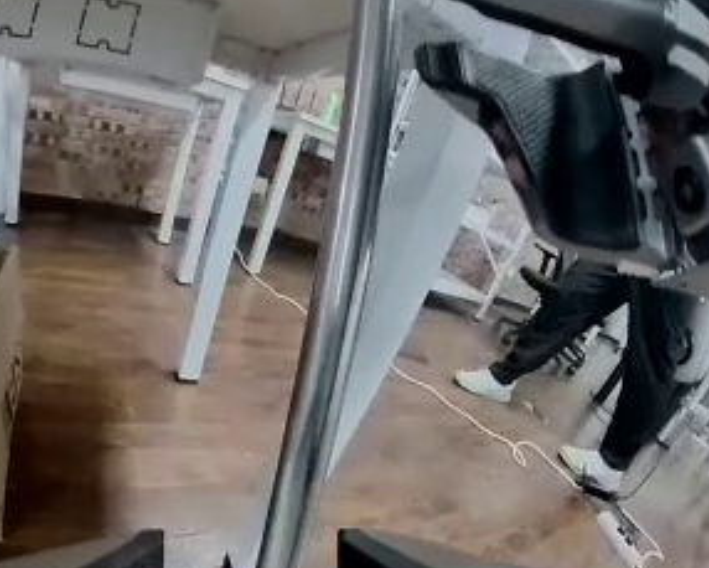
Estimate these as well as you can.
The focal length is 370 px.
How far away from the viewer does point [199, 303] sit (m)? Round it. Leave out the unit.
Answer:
0.73
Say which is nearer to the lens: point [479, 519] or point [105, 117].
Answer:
point [479, 519]
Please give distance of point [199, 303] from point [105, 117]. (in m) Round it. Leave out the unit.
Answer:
1.45
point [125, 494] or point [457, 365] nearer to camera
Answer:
point [125, 494]
